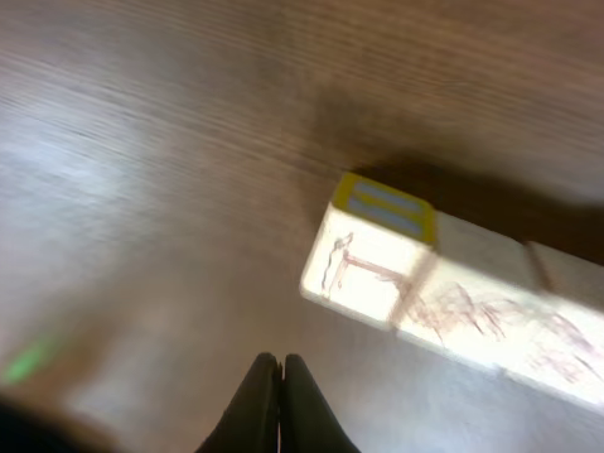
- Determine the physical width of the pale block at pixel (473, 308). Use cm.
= 2.9
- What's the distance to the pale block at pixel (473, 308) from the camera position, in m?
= 0.107
